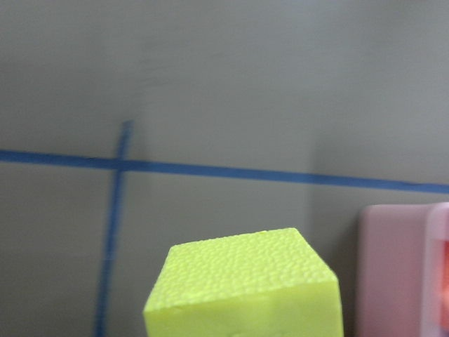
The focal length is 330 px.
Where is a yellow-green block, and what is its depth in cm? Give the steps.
Pixel: (261, 283)
Opposite edges: (156, 282), (337, 282)
Apparent size = 337 - 156 = 181 px
True size ≈ 5.9 cm
Depth = focal length × true size / apparent size = 330 × 5.9 / 181 = 10.8 cm
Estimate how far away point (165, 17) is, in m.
0.331
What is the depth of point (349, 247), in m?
0.356
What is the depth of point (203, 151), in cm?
33.3
